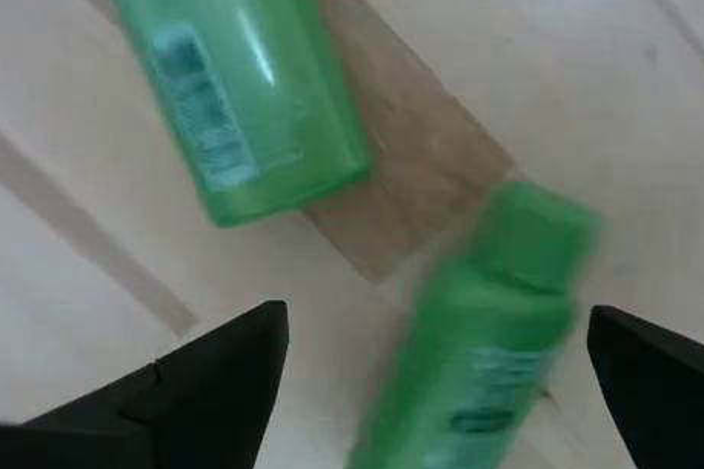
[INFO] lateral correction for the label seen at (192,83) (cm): 5 left
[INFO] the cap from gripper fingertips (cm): 3
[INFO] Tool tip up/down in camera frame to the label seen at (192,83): up
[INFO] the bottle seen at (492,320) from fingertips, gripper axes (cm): 1 right; 0 up; 1 back
